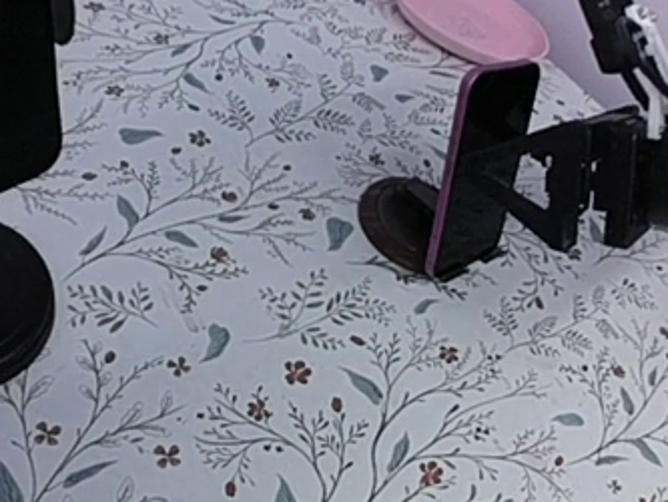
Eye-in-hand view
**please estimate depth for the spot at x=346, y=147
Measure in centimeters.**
approximately 54.0 centimeters

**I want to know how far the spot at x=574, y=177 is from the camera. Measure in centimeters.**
approximately 32.0 centimeters

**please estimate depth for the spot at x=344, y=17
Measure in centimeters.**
approximately 68.6 centimeters

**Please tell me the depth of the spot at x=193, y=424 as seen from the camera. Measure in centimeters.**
approximately 34.7 centimeters

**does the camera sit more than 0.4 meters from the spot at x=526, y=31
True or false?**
true

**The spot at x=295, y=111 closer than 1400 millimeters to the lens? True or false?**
true

